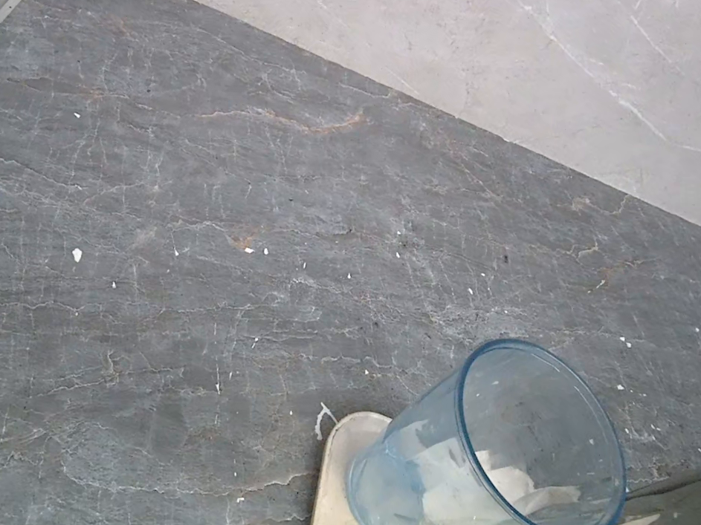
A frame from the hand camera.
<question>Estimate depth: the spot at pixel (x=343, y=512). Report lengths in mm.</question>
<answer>~316 millimetres</answer>
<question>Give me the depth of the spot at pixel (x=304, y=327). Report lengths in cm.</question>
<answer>~37.9 centimetres</answer>
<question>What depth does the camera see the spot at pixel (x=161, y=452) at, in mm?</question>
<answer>~286 millimetres</answer>
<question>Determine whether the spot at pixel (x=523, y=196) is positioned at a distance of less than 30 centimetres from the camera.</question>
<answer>no</answer>
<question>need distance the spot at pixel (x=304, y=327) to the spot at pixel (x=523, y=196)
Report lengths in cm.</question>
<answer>~31.7 centimetres</answer>
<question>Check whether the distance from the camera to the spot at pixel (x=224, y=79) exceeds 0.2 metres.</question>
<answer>yes</answer>
